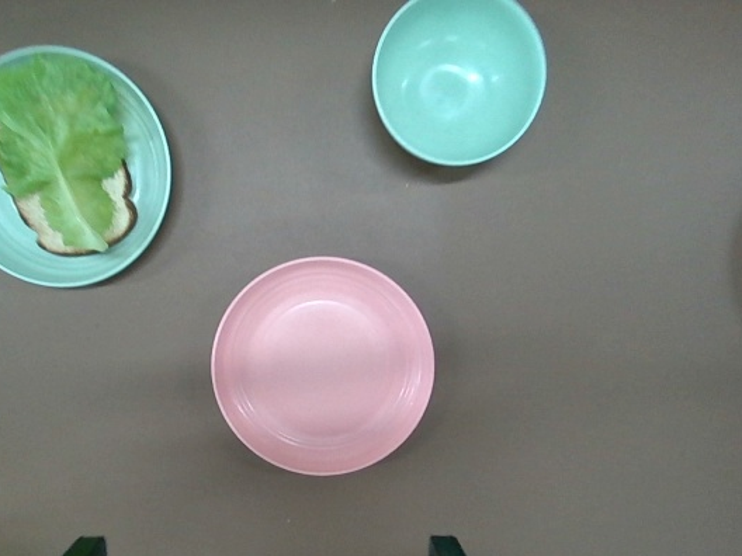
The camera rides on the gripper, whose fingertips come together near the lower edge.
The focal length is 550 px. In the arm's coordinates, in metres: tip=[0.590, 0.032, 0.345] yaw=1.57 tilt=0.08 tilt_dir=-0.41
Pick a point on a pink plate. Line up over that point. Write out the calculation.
Pink plate: pixel (325, 365)
Going straight down, the gripper lands at: (304, 349)
Gap right in the picture ~ 0.019 m
Gap up in the picture ~ -0.015 m
Picture right, in the arm's axes = (cos(yaw), sin(yaw)) = (cos(1.57), sin(1.57)) = (0.001, 1.000)
Picture up, in the arm's axes = (-sin(yaw), cos(yaw)) = (-1.000, 0.001)
Move = gap right * picture right + gap up * picture up = 0.019 * (0.001, 1.000) + (-0.015) * (-1.000, 0.001) = (0.015, 0.019) m
Target = tip + move = (0.590, 0.032) + (0.015, 0.019) = (0.605, 0.051) m
Length of the move = sqrt(0.015**2 + 0.019**2) = 0.024 m
Lined up already (within 0.02 m)? 0.024 >= 0.02, so no
